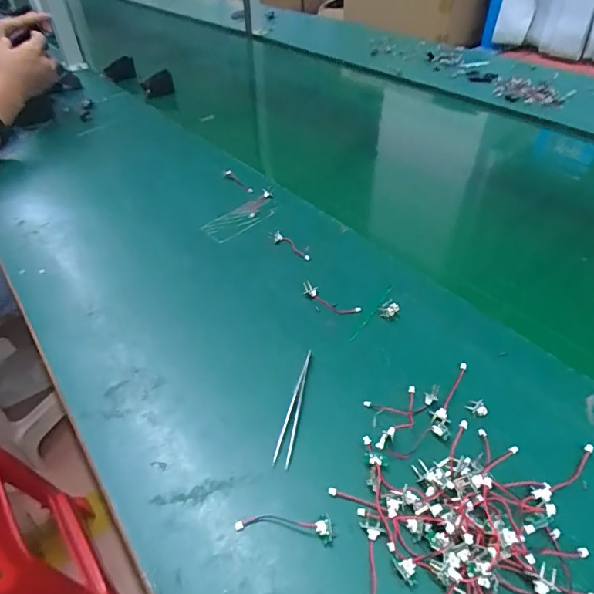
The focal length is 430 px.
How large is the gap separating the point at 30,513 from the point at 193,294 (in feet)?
3.084

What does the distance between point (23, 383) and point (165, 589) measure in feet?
4.646

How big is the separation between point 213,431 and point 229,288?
0.615 feet

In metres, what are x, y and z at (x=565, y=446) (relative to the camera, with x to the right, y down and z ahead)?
(0.195, 0.108, 0.313)

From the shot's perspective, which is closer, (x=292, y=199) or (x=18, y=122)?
(x=292, y=199)

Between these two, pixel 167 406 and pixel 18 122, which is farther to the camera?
pixel 18 122

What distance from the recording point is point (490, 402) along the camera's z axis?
1.119ft

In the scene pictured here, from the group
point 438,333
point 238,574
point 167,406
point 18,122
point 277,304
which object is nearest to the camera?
point 238,574

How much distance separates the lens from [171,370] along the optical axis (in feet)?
1.258

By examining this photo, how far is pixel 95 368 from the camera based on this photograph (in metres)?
0.385

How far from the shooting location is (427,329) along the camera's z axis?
15.84 inches

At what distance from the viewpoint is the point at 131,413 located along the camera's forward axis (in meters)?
0.346

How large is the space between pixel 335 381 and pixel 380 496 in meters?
0.100

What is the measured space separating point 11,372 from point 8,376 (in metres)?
0.013

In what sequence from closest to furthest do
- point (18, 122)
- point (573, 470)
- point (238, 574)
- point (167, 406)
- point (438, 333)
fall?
1. point (238, 574)
2. point (573, 470)
3. point (167, 406)
4. point (438, 333)
5. point (18, 122)

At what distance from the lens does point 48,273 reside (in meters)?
0.508

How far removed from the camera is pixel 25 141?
83.0cm

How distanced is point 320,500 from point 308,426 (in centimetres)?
5.7

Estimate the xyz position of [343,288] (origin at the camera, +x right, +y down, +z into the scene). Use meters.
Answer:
(0.048, -0.008, 0.441)

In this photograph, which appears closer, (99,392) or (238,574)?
(238,574)

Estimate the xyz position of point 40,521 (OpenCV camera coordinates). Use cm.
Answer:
(-62.9, 55.1, 105.7)

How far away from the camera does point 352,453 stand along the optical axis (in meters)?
0.309

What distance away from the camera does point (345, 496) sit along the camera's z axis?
28.8 centimetres
